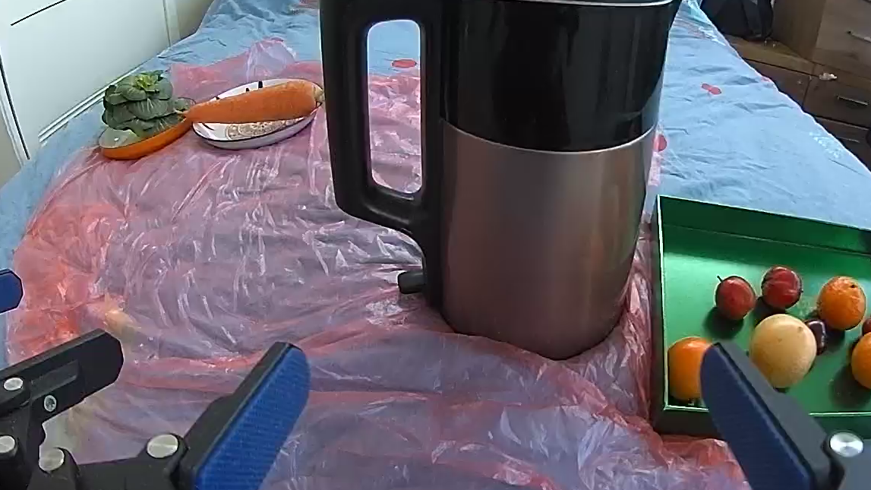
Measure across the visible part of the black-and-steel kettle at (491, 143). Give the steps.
True span ≈ 18.2 cm
Opposite edges: (326, 112), (648, 173)
Span in the image = √((648 − 326)² + (173 − 112)²) = 328 px
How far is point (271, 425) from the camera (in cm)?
8.6
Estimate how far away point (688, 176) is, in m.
0.483
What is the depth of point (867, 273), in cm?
36.2
